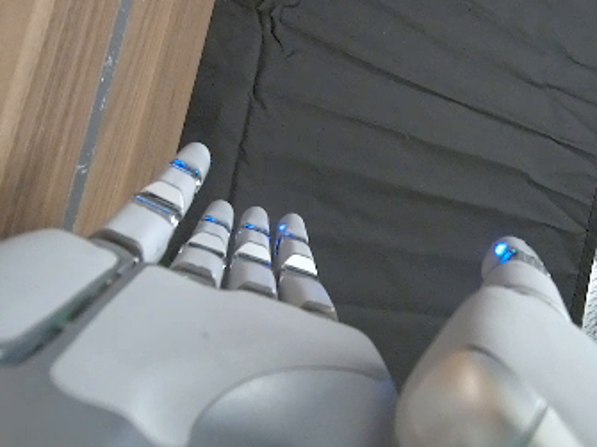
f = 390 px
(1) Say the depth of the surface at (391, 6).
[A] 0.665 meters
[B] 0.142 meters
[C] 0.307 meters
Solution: [A]
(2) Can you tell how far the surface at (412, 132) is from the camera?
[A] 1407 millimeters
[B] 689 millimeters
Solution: [B]
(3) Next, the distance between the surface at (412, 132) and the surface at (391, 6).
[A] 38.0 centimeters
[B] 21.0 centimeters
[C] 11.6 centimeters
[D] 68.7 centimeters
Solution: [B]
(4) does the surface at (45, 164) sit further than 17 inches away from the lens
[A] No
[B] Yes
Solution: [A]
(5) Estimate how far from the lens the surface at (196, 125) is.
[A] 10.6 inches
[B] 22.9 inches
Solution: [B]
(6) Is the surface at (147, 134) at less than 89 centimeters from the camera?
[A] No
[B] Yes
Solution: [B]
